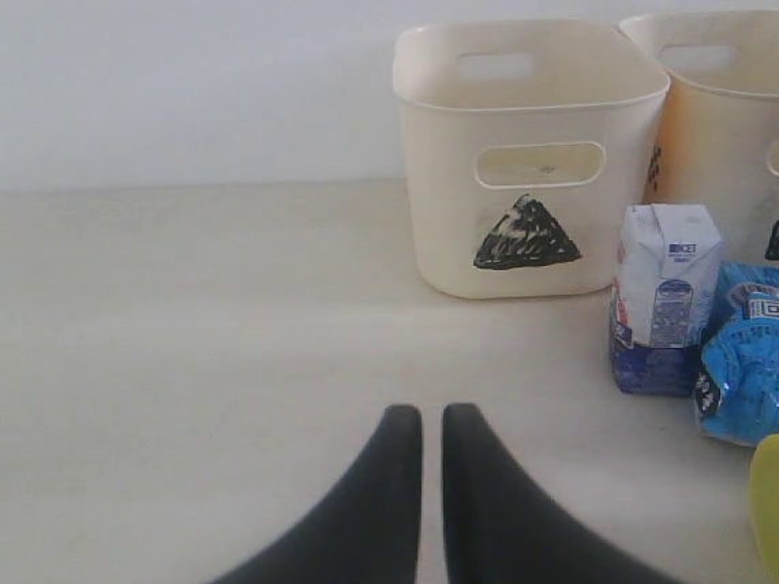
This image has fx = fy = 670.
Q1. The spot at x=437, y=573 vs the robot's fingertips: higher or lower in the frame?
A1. The spot at x=437, y=573 is lower in the frame.

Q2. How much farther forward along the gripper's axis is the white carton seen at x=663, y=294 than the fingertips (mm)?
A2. 221 millimeters from the fingertips.

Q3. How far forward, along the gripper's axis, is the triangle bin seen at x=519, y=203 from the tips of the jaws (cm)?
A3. I'd say 32.7 centimeters.

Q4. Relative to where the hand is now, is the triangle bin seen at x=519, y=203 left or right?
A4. The answer is right.

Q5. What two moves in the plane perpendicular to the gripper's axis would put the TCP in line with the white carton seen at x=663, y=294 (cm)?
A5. The alignment correction needed for the white carton seen at x=663, y=294 in the gripper's own frame is 11.5 centimeters to the right and 4.7 centimeters down.

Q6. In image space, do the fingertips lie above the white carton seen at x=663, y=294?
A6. No.

